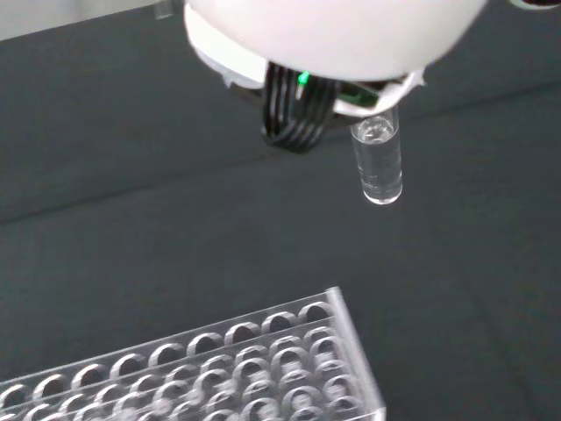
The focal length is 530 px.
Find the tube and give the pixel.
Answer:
(378, 166)

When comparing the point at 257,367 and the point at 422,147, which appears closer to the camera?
the point at 257,367

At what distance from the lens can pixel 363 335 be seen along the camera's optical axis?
1.295 feet

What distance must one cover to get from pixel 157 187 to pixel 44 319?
0.497 feet

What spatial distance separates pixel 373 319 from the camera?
1.318 feet

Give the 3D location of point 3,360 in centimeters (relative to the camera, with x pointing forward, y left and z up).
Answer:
(41.2, 21.3, -11.4)

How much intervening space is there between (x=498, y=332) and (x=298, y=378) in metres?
0.15

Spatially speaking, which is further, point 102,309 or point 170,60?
point 170,60

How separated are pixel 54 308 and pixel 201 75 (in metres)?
0.30

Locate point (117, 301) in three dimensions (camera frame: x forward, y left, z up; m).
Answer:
(0.435, 0.134, -0.073)

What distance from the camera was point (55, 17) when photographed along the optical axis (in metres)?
0.71

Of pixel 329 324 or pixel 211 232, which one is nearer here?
pixel 329 324

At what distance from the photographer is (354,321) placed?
1.320ft

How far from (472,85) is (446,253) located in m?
0.21

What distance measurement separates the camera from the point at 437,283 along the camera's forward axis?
415 mm

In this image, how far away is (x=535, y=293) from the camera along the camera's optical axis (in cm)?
40.2

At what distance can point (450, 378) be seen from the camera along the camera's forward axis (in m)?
0.37

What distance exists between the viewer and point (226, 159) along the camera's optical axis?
52.2 centimetres
